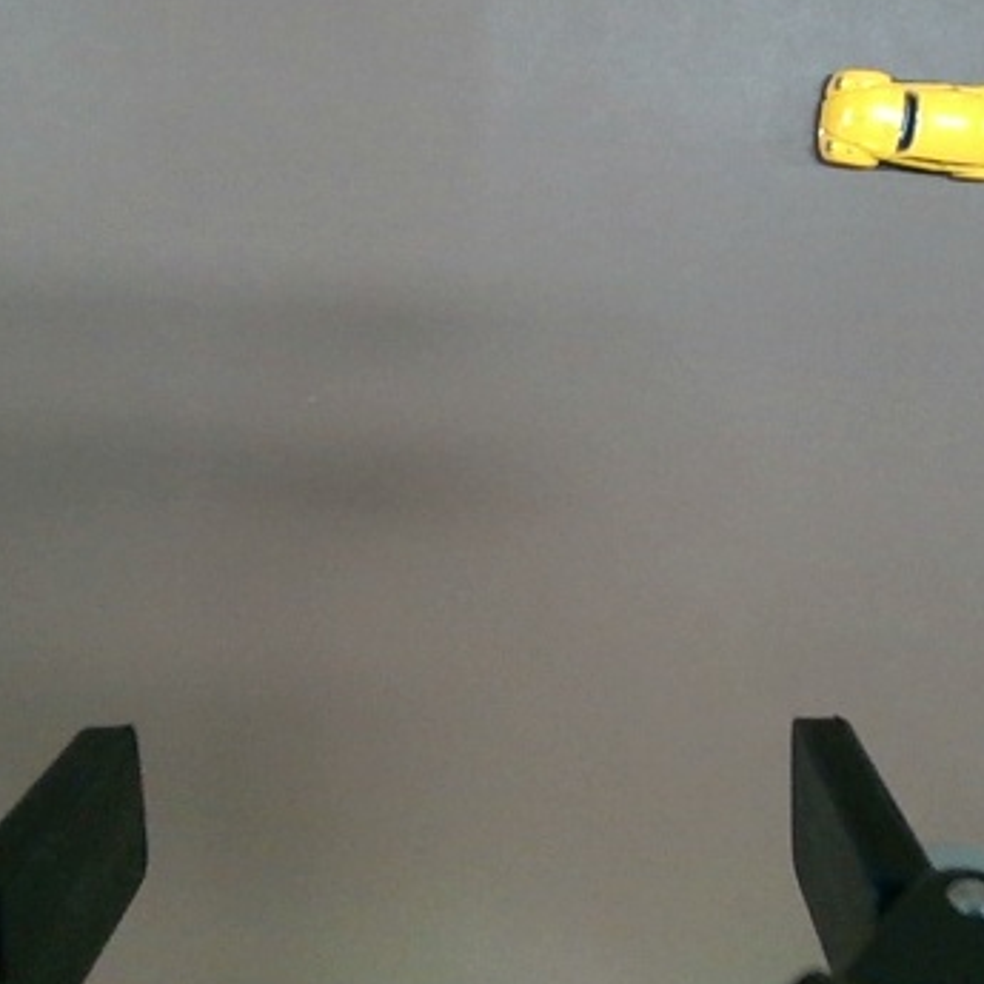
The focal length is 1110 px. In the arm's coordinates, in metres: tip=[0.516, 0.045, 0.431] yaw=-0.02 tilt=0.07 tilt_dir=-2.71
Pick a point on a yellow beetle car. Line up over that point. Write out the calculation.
Yellow beetle car: at (945, 129)
Spot straight below the gripper: (567, 326)
Offset right in the image ≈ 0.182 m
Offset up in the image ≈ 0.100 m
Image right, in the arm's axes = (cos(yaw), sin(yaw)) = (cos(-0.02), sin(-0.02)) = (1.000, -0.020)
Image up, in the arm's axes = (-sin(yaw), cos(yaw)) = (0.020, 1.000)
Move = offset right * image right + offset up * image up = 0.182 * (1.000, -0.020) + 0.100 * (0.020, 1.000) = (0.184, 0.096) m
Goal = tip + move = (0.516, 0.045) + (0.184, 0.096) = (0.700, 0.141) m
Distance to move = sqrt(0.184^2 + 0.096^2) = 0.208 m
Lined up before the move (within 0.02 m)? 0.208 >= 0.02, so no
